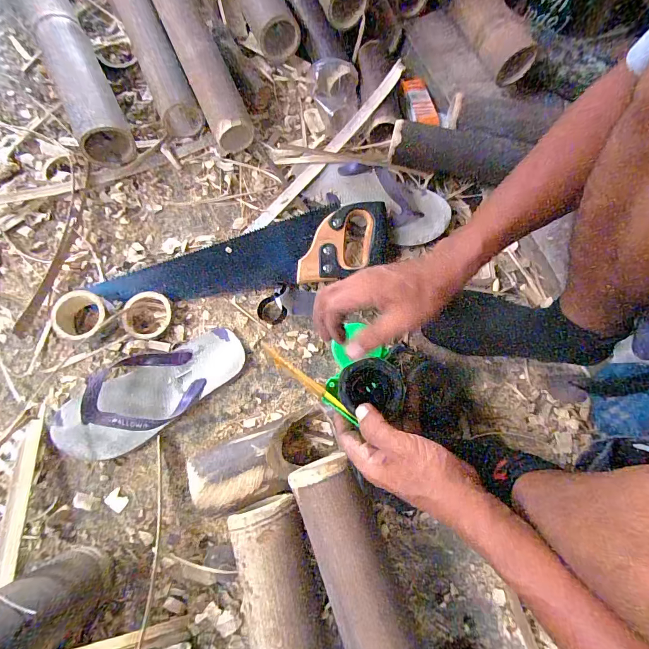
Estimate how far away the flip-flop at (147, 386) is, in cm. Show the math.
Endpoints: (61, 452), (230, 329)
Real span ≈ 27.3 cm
Span in pixels = sqrt((230 - 61)^2 + (452 - 329)^2) = 209 px
Focal length ≈ 350 px
Depth = focal length * real span / span in pixels = 350 * 27.3 / 209 = 45.7 cm
